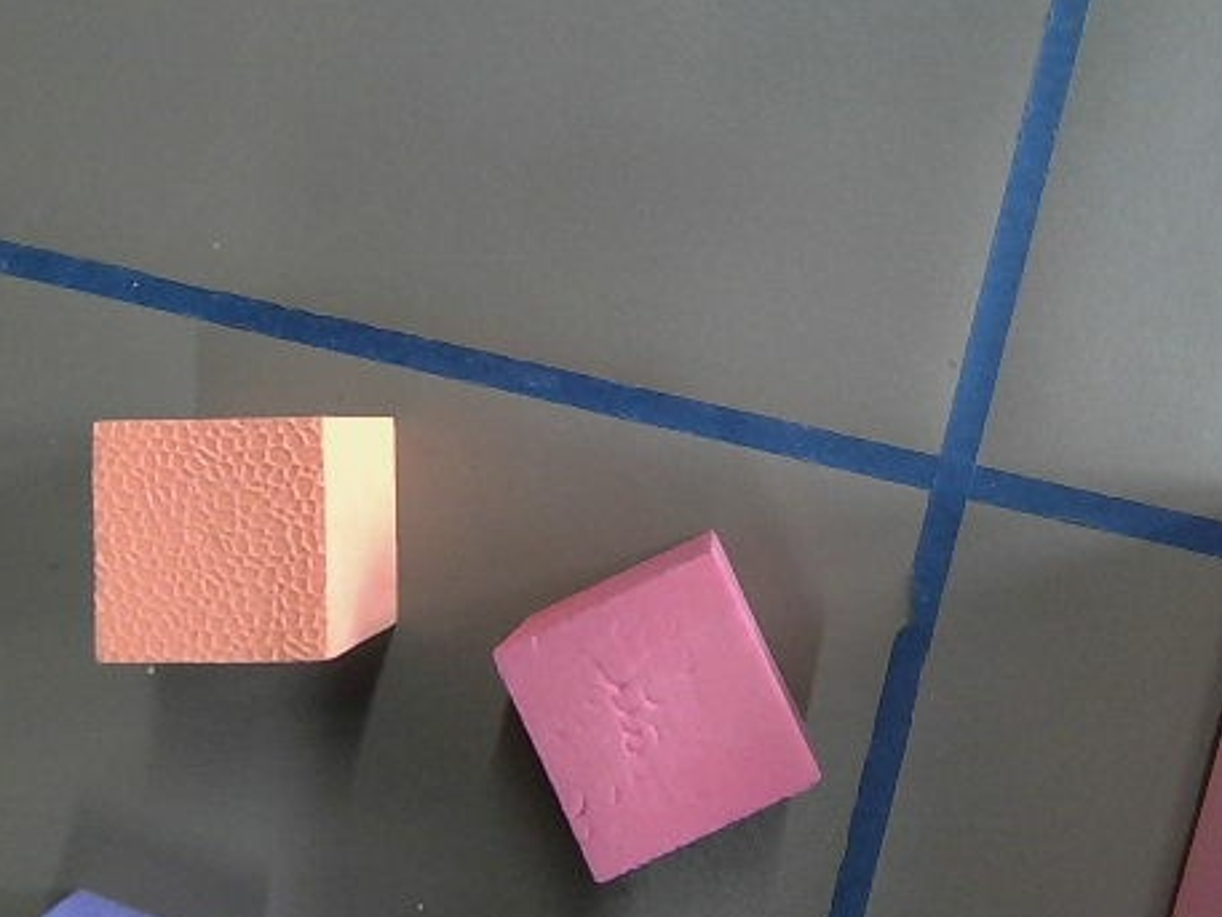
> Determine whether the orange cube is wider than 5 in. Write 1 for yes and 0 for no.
0
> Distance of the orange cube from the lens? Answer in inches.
12.0 in
